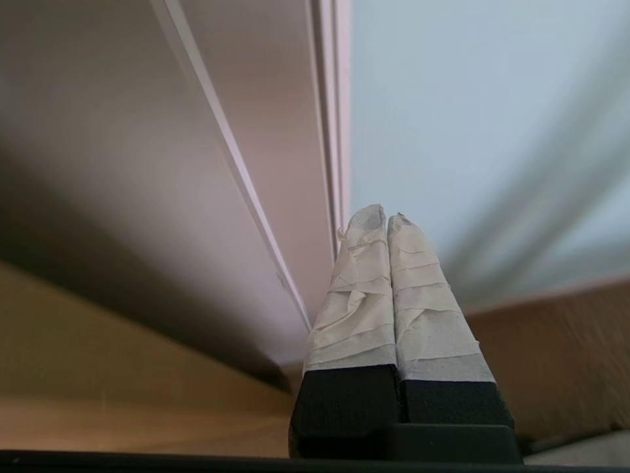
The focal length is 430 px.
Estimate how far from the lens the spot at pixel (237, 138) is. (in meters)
0.227m
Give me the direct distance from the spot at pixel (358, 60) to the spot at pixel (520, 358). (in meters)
0.876m
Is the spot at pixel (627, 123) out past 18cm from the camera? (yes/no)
Yes
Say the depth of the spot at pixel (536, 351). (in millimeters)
908mm
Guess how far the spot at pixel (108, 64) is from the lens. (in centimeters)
17.0cm
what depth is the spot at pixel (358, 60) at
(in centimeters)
22.4cm
